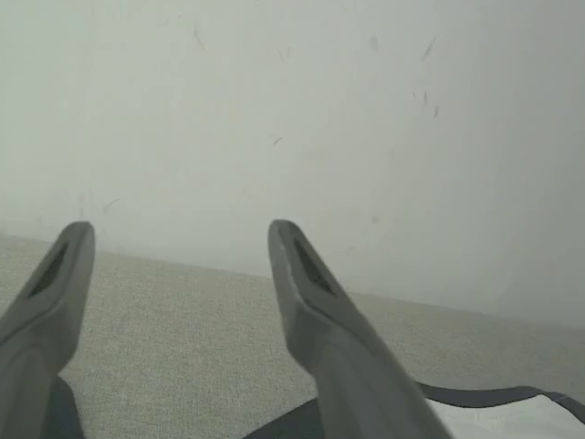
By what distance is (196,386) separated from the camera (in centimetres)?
30.4

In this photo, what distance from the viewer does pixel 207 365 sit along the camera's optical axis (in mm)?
324

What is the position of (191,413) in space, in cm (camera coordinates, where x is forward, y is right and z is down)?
(28.3, -6.3, 12.0)

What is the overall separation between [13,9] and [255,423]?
47.1 cm

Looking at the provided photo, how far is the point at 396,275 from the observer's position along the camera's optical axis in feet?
2.242

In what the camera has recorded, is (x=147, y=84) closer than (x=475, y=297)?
Yes

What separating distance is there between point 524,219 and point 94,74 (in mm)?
586

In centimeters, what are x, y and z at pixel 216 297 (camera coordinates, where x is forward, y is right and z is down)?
(41.0, -6.9, 7.1)

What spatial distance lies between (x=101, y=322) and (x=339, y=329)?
1.004 feet

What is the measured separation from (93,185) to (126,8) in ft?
0.737

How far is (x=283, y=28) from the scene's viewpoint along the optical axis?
48.8 centimetres

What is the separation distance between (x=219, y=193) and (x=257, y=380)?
0.296m

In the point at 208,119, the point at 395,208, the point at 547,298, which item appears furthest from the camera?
the point at 547,298

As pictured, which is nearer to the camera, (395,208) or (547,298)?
(395,208)

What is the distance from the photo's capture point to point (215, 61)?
49.2 centimetres

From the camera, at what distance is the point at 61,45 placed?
1.482ft

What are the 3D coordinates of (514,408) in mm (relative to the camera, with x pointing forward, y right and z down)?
(375, 157, 136)

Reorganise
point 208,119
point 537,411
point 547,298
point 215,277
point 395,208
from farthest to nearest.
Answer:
1. point 547,298
2. point 395,208
3. point 208,119
4. point 215,277
5. point 537,411

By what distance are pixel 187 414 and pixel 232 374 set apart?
0.050m

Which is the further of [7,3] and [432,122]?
[432,122]

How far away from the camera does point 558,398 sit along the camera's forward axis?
1.307ft

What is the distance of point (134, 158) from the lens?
533mm

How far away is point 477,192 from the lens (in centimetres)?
63.7
